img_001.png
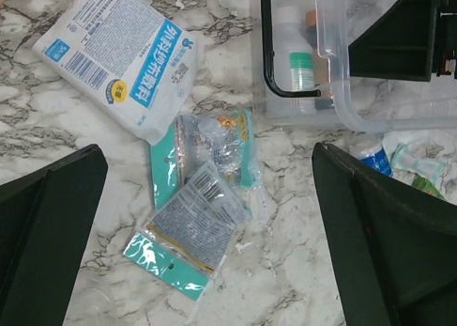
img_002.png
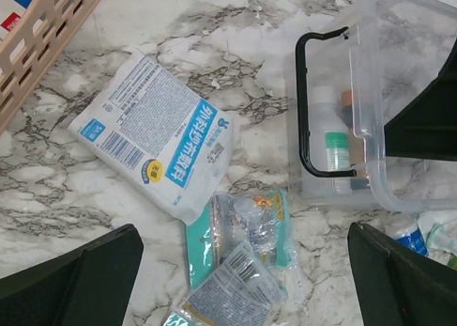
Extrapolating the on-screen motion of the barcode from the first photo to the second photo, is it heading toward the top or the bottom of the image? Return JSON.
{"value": "the bottom"}
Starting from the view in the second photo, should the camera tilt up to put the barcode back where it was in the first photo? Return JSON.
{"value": "no"}
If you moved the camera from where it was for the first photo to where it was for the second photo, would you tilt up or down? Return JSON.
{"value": "up"}
